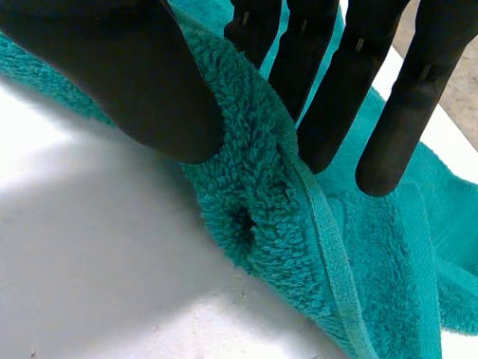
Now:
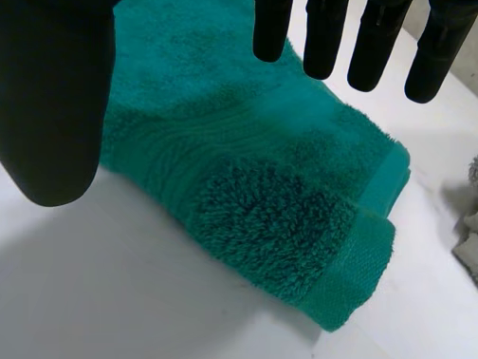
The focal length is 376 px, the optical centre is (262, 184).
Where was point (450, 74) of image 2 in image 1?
out of view
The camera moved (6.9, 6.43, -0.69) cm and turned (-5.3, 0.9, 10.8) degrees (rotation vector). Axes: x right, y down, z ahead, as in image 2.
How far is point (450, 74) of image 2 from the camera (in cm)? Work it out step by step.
Same point in image 1: out of view, so can't triangulate
Depth ≈ 58.2 cm
